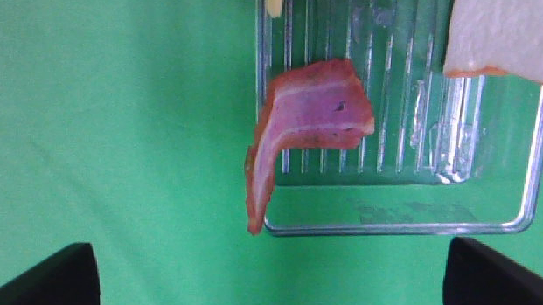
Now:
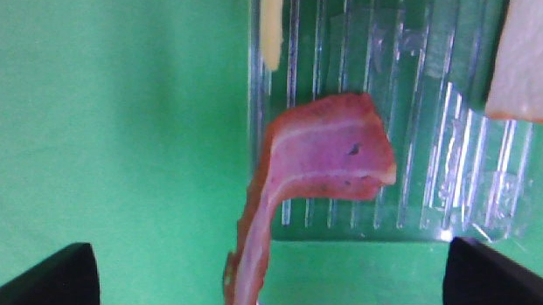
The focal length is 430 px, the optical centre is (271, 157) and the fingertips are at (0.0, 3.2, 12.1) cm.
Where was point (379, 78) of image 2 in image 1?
[358, 47]
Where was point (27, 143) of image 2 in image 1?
[72, 107]
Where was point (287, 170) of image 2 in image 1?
[286, 123]
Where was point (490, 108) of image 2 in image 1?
[446, 68]
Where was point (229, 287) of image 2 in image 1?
[249, 171]
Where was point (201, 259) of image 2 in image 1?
[216, 204]
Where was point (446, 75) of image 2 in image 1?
[411, 44]
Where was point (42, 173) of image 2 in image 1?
[84, 132]
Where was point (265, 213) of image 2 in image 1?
[270, 148]
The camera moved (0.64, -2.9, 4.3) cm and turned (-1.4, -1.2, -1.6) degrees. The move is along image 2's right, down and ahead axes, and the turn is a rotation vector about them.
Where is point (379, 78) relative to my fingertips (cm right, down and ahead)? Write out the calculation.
In image 1: (358, 47)
Lens distortion: small
With the camera's turn undone = (358, 47) rotated by (1.4, 1.2, 1.6) degrees = (371, 38)
Parallax in y = 38 - 78 = -40 px
Pixels from centre = 38 - 157 = -119 px
Depth = (focal length × move down - pixels from centre × move ahead) / parallax = (430 × (-2.9) - (-119) × 4.3) / (-40) = (-1247 - (-511.7)) / (-40) = -735.3 / (-40) = 18.4 cm
Right of the camera = (x - centre x) × depth / focal length = (379 - 271) × 18.4 / 430 = 4.6 cm
Down from the camera = (y - centre y) × depth / focal length = (78 - 157) × 18.4 / 430 = -3.4 cm
From the fingertips = (right, down, depth) - fingertips = (4.6, -3.4, 18.4) - (0.0, 3.2, 12.1) = (4.6, -6.6, 6.3) cm
Would the fingertips close on that exact spot? no
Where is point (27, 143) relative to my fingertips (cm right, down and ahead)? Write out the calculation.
In image 1: (72, 107)
Lens distortion: small
With the camera's turn undone = (72, 107) rotated by (1.4, 1.2, 1.6) degrees = (84, 91)
Parallax in x = 84 - 27 = 57 px
Pixels from centre = 84 - 271 = -187 px
Depth = (focal length × move right - pixels from centre × move ahead) / parallax = (430 × 0.64 - (-187) × 4.3) / 57 = (275.2 - (-804.1)) / 57 = 1079.3 / 57 = 18.9 cm
Right of the camera = (x - centre x) × depth / focal length = (27 - 271) × 18.9 / 430 = -10.7 cm
Down from the camera = (y - centre y) × depth / focal length = (143 - 157) × 18.9 / 430 = -0.6 cm
From the fingertips = (right, down, depth) - fingertips = (-10.7, -0.6, 18.9) - (0.0, 3.2, 12.1) = (-10.7, -3.8, 6.8) cm
Would the fingertips close on that exact spot? no
